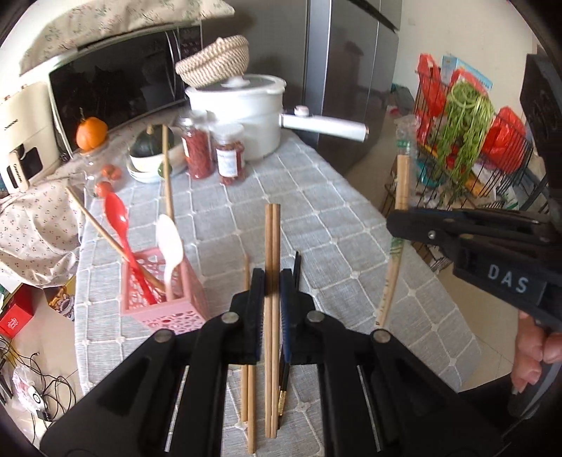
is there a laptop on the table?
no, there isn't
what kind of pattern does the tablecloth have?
a repeating geometric lattice
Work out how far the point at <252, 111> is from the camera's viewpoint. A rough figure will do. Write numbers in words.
Forty centimetres.
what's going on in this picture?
a gripper is over a cloth-covered table with chopsticks, a pink utensil holder, jars and a white pot on it, and a black arm reaches in from the right.
